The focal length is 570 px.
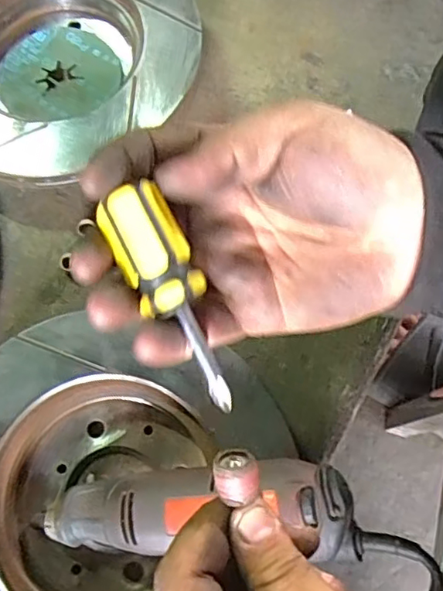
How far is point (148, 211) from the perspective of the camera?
18.9 centimetres

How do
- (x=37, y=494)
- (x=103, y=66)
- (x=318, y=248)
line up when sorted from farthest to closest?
(x=103, y=66)
(x=37, y=494)
(x=318, y=248)

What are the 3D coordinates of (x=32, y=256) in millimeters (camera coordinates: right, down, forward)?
(-158, -33, 471)

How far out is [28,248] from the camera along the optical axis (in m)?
0.474

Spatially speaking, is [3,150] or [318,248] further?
[3,150]

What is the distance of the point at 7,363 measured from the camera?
39.9cm

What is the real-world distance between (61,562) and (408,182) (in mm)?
347

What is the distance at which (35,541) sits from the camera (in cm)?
39.7

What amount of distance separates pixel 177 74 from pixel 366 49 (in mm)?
191

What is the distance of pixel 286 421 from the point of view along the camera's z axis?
1.414 feet

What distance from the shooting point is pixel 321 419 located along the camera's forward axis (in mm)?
441

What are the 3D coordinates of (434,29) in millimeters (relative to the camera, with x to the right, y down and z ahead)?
(199, -249, 540)

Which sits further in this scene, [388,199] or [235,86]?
[235,86]

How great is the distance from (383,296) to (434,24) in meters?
0.439

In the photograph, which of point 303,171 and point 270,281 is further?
point 270,281

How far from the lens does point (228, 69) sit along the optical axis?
529 millimetres

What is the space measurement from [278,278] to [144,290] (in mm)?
53

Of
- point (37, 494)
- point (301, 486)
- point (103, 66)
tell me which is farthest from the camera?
point (103, 66)

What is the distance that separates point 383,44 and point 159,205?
1.436ft

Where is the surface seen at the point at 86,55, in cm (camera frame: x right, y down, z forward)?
(-12.4, -22.2, 51.9)

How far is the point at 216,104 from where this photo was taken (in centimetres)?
51.6

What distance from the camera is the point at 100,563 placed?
1.312 ft

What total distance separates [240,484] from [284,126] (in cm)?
12.0
